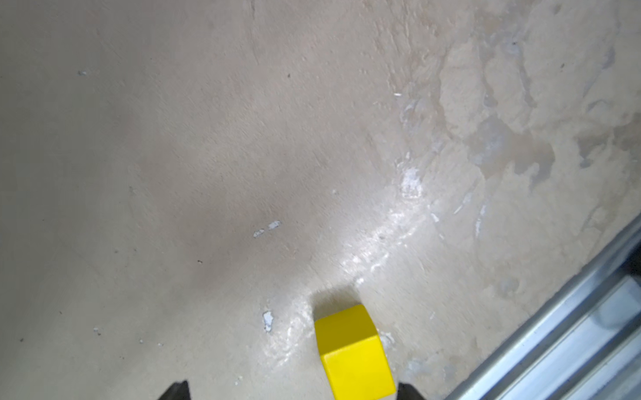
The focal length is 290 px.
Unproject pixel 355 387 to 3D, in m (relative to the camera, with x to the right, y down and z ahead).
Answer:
(0.016, 0.084, 0.140)

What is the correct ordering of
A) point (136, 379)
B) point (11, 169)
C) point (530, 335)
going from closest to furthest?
point (11, 169)
point (136, 379)
point (530, 335)

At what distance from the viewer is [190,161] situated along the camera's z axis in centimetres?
14.7

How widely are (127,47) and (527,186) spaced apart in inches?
8.60

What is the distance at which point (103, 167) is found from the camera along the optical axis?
142 mm

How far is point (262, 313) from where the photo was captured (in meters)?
0.162

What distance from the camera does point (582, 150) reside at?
17.1cm

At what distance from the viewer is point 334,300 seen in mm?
166

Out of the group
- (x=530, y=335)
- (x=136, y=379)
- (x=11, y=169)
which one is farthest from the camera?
(x=530, y=335)

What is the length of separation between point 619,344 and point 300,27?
0.816ft

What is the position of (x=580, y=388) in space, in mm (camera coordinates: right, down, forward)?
(155, 106, 190)

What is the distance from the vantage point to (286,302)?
0.163m

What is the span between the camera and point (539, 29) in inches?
6.29

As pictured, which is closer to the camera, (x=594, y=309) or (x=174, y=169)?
(x=174, y=169)

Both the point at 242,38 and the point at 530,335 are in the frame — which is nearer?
the point at 242,38

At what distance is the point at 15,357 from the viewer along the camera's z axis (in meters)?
0.148

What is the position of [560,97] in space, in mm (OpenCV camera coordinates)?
(123, -49, 166)

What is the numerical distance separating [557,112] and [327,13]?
0.128 meters

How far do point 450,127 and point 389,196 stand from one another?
0.149 ft

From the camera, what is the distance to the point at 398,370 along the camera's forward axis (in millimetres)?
175

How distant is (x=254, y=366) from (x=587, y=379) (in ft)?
0.653

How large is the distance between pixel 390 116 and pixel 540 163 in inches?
3.35
